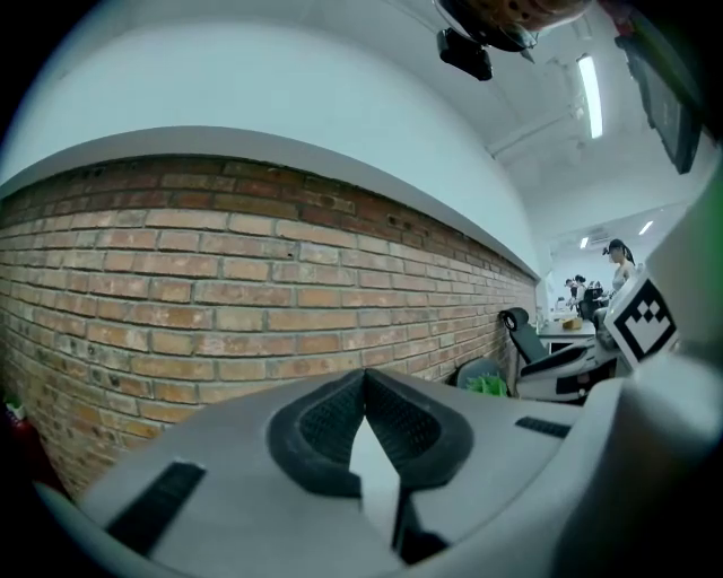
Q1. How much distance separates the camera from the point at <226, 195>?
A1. approximately 33.2cm

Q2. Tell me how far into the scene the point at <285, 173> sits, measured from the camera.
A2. approximately 41.3cm

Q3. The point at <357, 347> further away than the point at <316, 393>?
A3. yes

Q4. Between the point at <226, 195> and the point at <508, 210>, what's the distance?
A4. approximately 192.7cm

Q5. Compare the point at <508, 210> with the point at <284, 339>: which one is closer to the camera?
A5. the point at <284, 339>

